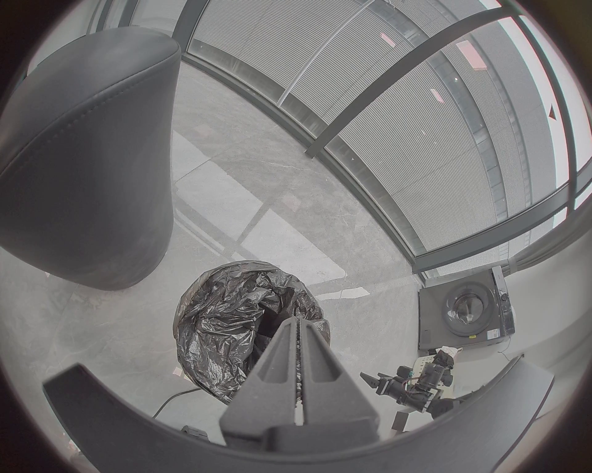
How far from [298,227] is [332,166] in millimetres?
636

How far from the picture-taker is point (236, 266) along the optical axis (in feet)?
0.794

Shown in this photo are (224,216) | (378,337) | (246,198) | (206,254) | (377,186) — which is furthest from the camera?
(377,186)

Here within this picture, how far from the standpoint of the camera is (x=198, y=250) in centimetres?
43.2

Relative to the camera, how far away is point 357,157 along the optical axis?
3.306 ft

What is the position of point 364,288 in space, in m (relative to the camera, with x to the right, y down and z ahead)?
(0.376, 0.282, 0.812)

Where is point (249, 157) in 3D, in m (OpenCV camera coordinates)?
(-0.220, -0.375, 0.690)

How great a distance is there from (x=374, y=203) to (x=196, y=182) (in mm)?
1217

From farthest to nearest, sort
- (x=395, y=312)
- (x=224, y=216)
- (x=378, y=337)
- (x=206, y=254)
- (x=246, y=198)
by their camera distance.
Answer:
(x=395, y=312)
(x=378, y=337)
(x=246, y=198)
(x=224, y=216)
(x=206, y=254)

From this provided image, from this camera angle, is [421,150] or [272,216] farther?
[421,150]

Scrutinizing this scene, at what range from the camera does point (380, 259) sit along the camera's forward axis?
1.030 m

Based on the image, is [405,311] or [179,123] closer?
[179,123]

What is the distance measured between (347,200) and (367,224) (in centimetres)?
23.6

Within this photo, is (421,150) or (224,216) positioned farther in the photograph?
(421,150)

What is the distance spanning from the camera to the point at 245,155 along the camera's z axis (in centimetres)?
67.9

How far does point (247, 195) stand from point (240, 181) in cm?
6.9

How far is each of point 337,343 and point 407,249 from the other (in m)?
1.208

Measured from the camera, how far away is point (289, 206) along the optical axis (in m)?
0.714

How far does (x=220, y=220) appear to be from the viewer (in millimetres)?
509

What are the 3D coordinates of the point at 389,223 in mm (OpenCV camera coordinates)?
(812, -120, 1259)

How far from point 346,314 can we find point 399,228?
40.35 inches

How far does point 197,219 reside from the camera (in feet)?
1.515

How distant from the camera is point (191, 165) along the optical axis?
1.666 ft
